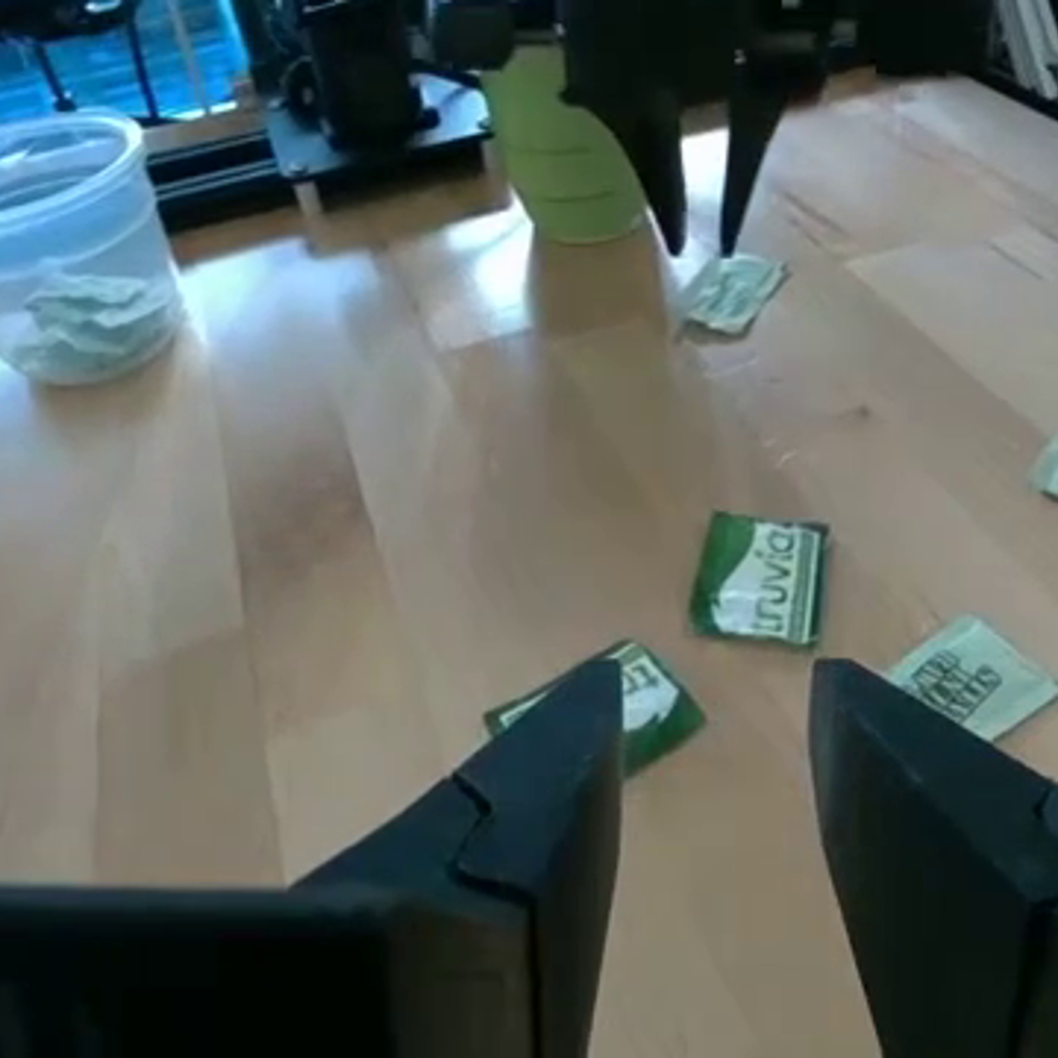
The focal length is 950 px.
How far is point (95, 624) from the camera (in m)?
0.32
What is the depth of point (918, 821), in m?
0.07
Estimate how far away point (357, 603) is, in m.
0.31
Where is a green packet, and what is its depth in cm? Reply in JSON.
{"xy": [762, 577], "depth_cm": 30.6}
